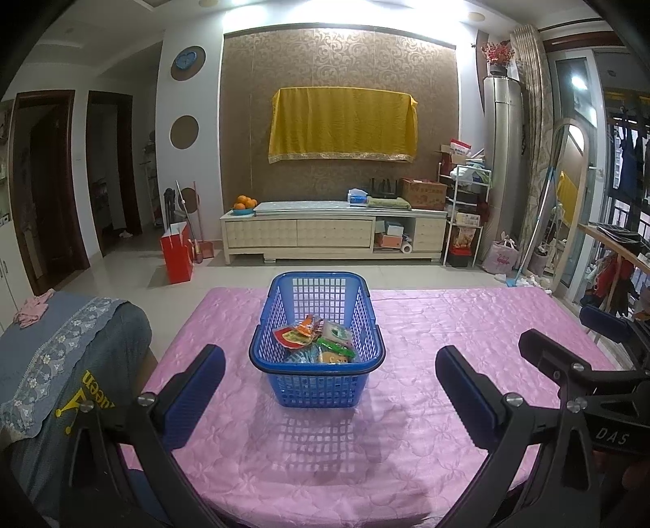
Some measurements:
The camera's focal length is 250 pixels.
Does the photo show a low cream cabinet? Reply YES or NO.
YES
what is distance of the spot at pixel column 318, row 317 to the camera
(in m)
0.50 metres
The spot at pixel column 444, row 241 — depth? (in m)
1.79 metres
closer to camera: the red paper bag or the spot at pixel column 408, row 399? If it isn't there, say absent.
the spot at pixel column 408, row 399
At which pixel can you see a blue plastic basket, and how far away, in m? If it isn't there, say absent.
column 317, row 386, 0.31 metres
